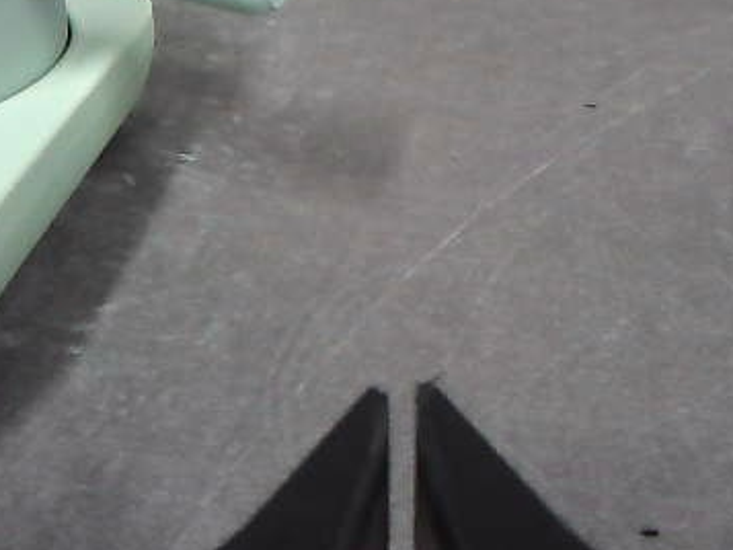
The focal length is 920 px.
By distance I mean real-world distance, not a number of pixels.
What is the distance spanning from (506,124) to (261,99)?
0.376 ft

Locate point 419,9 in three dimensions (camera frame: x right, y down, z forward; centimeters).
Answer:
(3.1, -15.4, 52.5)

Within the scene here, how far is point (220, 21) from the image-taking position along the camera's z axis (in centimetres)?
49.1

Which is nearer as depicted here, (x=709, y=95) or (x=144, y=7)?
(x=144, y=7)

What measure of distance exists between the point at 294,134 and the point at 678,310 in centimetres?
17.9

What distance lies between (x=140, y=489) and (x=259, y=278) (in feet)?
0.31

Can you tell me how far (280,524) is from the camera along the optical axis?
0.09m

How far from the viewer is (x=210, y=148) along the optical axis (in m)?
0.39

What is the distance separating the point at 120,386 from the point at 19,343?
0.04 meters

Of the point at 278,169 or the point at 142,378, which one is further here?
the point at 278,169

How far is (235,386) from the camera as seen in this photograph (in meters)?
0.29

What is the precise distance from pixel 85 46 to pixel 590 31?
11.61 inches

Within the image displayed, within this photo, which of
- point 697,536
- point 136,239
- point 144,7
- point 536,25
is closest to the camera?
point 697,536

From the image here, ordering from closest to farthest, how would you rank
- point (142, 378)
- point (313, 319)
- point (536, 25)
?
point (142, 378) → point (313, 319) → point (536, 25)

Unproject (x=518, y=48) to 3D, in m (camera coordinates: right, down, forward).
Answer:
(0.082, -0.123, 0.489)

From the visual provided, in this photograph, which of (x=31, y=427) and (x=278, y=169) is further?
(x=278, y=169)

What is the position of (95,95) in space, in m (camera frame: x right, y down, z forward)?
(-0.093, -0.062, 0.318)

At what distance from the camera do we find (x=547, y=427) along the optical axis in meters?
0.28

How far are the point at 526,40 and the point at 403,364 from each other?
0.876 ft

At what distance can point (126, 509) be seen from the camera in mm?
252

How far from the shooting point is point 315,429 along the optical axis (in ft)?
0.91

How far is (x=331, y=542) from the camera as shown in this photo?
0.09 meters

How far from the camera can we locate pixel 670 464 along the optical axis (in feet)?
0.89
